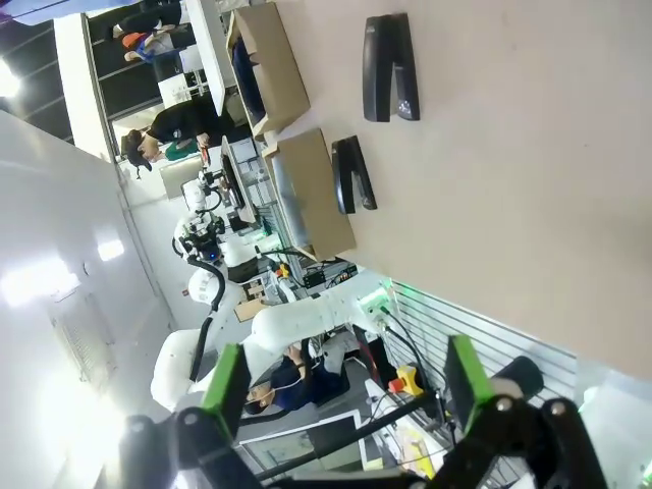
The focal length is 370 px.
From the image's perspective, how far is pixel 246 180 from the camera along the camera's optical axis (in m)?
2.436

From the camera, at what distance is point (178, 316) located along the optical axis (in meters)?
5.548

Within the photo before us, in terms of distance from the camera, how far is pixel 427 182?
413 mm

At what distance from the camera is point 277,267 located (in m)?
2.851

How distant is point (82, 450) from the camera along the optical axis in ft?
5.627

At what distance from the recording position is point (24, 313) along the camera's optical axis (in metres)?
1.718

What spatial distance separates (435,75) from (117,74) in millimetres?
4983

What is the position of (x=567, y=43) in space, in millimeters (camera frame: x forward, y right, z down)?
(179, 160, -138)

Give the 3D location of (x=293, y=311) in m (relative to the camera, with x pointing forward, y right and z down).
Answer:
(0.976, -0.087, 0.159)

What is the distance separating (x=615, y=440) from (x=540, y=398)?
25.1cm

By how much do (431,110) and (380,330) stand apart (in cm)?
76.8

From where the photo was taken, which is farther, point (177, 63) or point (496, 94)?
point (177, 63)

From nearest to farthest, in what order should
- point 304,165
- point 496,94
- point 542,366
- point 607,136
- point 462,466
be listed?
point 462,466
point 607,136
point 496,94
point 542,366
point 304,165

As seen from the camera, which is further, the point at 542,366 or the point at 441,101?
the point at 542,366

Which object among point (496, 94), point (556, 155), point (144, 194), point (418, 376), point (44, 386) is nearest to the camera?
point (556, 155)

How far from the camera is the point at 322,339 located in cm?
278.3

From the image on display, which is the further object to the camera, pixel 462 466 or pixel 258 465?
pixel 258 465

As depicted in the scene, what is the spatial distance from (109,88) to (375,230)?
4815mm

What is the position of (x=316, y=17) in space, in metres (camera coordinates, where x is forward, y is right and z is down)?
(0.487, -0.016, -0.359)

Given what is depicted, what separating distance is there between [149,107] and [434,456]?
483.5 centimetres

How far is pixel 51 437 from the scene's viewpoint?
149.2 centimetres

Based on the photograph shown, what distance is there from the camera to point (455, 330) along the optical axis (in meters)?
0.743

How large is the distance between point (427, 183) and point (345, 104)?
0.652 feet
